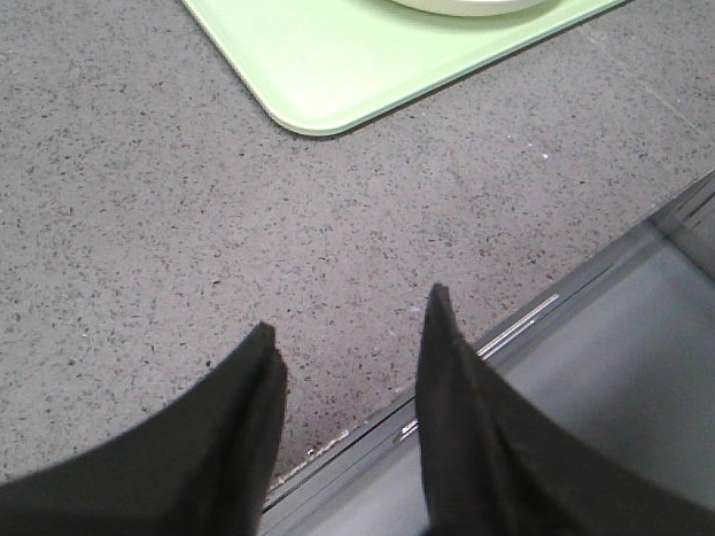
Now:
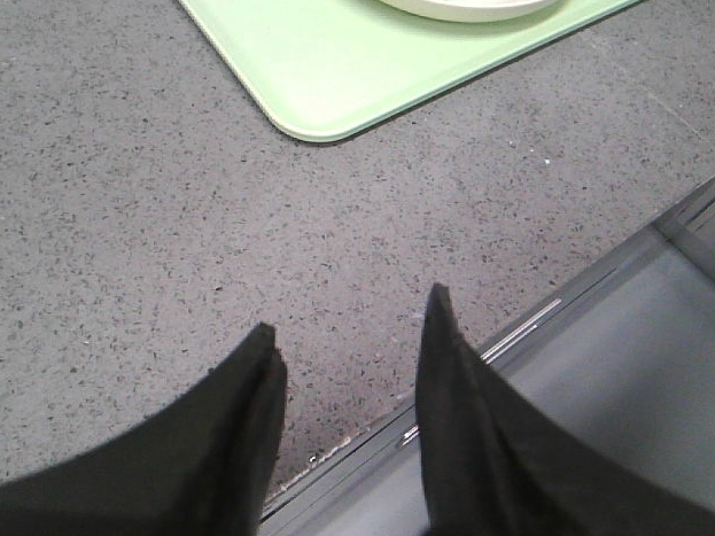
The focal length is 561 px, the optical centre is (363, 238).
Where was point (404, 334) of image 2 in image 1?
[402, 328]
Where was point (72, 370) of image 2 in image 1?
[70, 362]
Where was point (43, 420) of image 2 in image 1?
[40, 413]
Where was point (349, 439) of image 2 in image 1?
[347, 431]
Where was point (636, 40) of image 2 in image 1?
[634, 35]
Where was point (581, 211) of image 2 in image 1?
[579, 206]
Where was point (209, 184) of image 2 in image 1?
[207, 177]
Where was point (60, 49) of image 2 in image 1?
[57, 42]
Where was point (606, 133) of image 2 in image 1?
[604, 128]
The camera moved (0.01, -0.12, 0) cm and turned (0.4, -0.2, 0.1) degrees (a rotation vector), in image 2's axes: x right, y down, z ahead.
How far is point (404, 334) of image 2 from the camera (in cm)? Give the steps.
In image 1: (402, 328)
Lens distortion: small
Corrected for the turn = (402, 328) rotated by (-0.4, 0.2, -0.1) degrees = (404, 332)
Parallax in y = 332 − 334 = -2 px, too small to triangulate
Depth ≈ 28.6 cm
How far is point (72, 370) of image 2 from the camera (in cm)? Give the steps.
In image 1: (70, 362)
Lens distortion: small
Corrected for the turn = (70, 362) rotated by (-0.4, 0.2, -0.1) degrees = (72, 366)
Parallax in y = 366 − 370 = -4 px, too small to triangulate
Depth ≈ 25.9 cm
